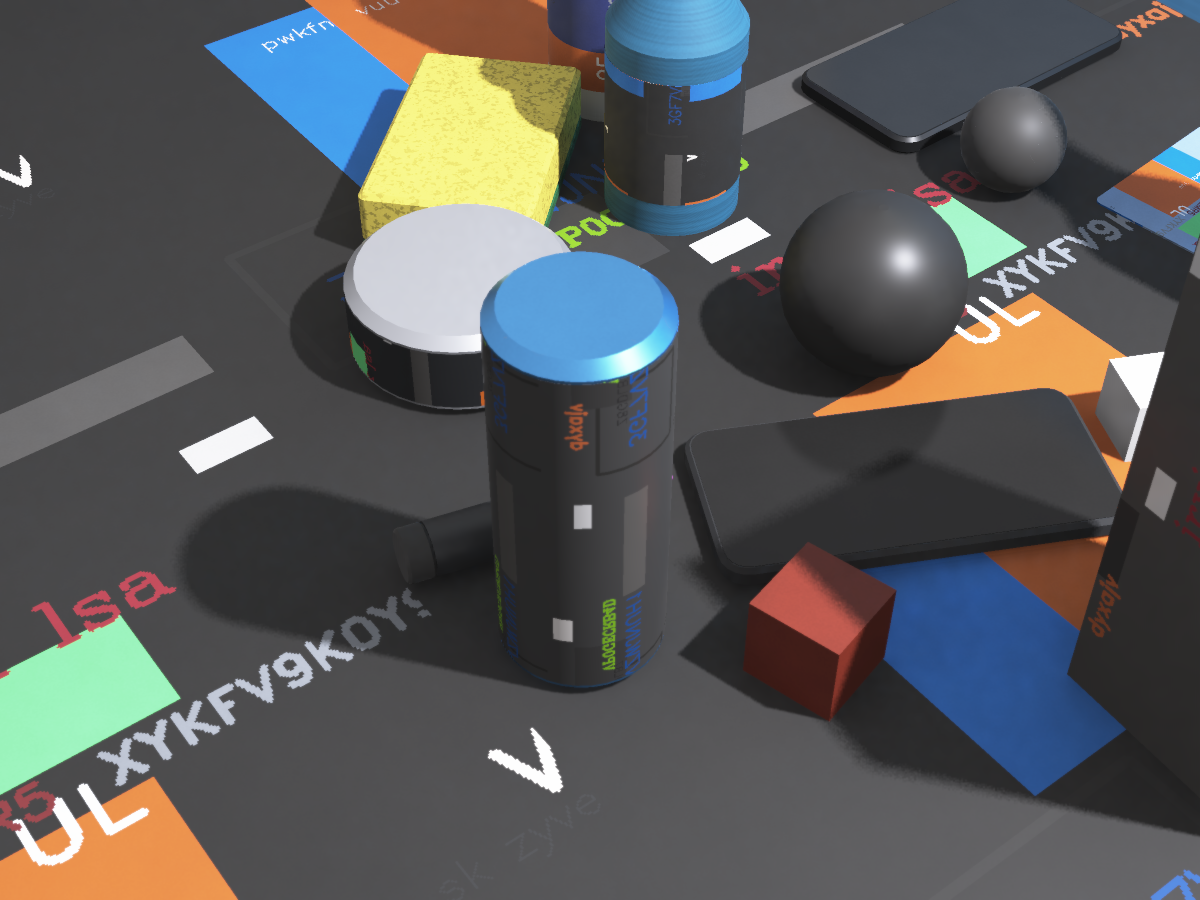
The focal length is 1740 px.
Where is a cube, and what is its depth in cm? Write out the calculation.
Location: (818, 630)
Opposite edges: (780, 691), (854, 567)
Size in pixels = sqrt((854 - 780)^2 + (691 - 567)^2) = 144 px
Real size ≈ 4.4 cm
Distance from the camera = focal length * real size / size in pixels = 1740 * 4.4 / 144 = 53.2 cm
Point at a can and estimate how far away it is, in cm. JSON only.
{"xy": [434, 297], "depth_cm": 61.9}
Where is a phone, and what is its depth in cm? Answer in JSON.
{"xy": [955, 65], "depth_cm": 77.8}
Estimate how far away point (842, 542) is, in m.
0.571
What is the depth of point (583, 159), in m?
0.740
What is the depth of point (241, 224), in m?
0.707
